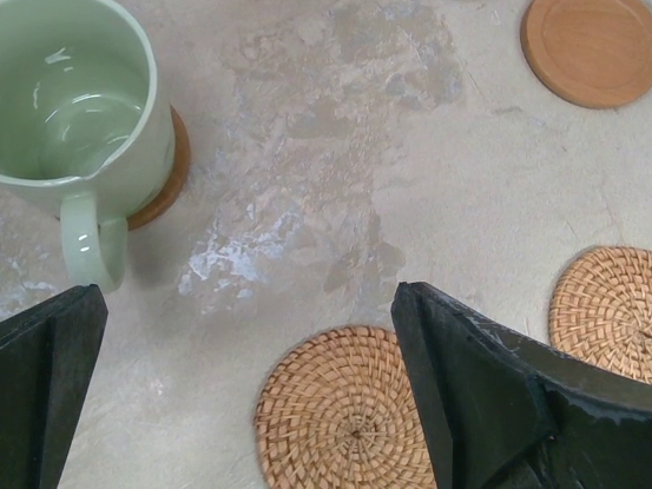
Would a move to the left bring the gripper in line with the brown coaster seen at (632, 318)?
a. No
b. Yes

a

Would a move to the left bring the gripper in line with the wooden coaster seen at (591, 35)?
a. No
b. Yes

a

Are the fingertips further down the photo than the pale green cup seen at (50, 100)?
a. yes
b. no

a

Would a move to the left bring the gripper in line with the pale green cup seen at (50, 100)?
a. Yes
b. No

a

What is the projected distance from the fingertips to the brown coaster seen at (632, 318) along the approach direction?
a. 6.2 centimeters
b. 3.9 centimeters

a

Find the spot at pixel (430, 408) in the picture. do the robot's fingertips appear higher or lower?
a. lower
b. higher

b

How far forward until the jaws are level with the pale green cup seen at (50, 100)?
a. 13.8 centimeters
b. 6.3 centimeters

a

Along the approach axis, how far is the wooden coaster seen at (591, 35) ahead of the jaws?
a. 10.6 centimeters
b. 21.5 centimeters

b

